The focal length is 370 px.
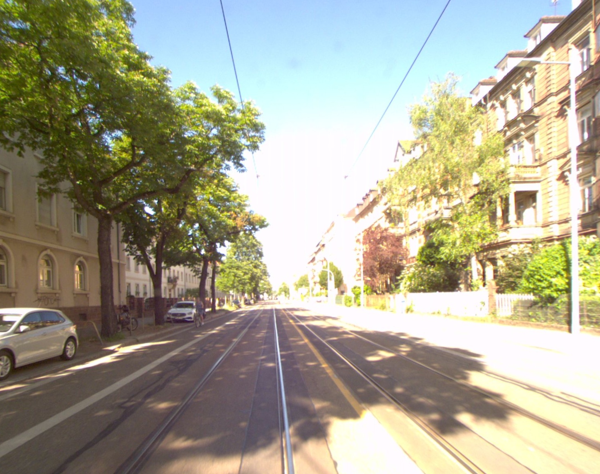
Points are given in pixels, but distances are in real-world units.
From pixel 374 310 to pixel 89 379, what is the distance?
95.4 ft

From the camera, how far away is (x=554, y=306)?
13594 mm

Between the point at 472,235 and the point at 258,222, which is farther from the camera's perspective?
the point at 258,222

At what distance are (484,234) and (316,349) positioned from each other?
53.8 ft

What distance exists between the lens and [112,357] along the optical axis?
34.7 ft

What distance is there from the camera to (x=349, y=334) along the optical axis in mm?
15254

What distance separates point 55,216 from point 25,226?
237 centimetres

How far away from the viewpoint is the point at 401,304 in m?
28.5

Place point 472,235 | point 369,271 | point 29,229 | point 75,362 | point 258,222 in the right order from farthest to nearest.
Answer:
point 369,271
point 258,222
point 472,235
point 29,229
point 75,362

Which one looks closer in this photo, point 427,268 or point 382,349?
point 382,349

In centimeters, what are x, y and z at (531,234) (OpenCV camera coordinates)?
(1313, 4, 2264)

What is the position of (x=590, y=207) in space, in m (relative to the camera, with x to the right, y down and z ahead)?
(14.36, -1.24, 20.22)

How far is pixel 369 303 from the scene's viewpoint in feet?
124

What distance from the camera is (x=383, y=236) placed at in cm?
3880

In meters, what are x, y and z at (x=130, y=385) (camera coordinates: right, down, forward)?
(-3.41, 2.94, 6.84)

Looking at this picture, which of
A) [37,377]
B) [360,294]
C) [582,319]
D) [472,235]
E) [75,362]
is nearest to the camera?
[37,377]

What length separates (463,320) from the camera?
1935cm

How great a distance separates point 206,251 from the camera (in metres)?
32.1

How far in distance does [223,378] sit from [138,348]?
6.48 metres

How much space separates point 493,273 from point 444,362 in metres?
18.1

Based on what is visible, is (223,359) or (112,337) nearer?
(223,359)

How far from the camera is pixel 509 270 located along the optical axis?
2189 cm

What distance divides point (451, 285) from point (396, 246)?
8366mm
